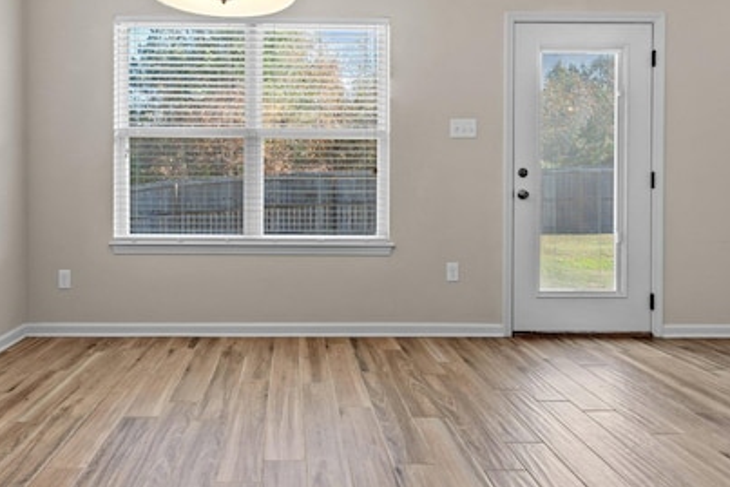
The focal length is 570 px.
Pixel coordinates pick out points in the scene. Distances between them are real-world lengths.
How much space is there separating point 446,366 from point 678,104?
2.41 metres

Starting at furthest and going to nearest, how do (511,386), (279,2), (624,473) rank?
(511,386) > (624,473) > (279,2)

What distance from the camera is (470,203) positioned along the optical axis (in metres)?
3.95

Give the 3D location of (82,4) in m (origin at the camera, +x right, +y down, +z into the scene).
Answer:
(-1.86, -1.57, 3.47)

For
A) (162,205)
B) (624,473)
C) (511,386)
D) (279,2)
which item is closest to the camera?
(279,2)

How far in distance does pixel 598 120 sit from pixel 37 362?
3.85 metres

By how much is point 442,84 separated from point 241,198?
1548 mm

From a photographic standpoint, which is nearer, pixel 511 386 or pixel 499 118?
pixel 511 386

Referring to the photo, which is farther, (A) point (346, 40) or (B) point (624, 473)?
(A) point (346, 40)

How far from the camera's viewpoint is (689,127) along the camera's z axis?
408cm

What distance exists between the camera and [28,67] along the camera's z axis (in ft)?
11.4

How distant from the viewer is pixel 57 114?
11.6 feet

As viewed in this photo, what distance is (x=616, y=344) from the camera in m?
3.98

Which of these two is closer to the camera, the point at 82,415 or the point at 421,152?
the point at 82,415

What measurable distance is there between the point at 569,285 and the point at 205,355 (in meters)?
2.47

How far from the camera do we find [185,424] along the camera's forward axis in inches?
95.9

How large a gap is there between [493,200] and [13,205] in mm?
3121

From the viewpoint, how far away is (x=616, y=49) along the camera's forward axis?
3992 millimetres

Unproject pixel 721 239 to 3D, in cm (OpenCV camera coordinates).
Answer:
(237, -5, 419)

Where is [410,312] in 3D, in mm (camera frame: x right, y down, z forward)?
(285, 448, 3967)

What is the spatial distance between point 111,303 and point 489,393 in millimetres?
2430

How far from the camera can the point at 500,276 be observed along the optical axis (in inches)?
159

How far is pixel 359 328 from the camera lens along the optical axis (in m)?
3.92
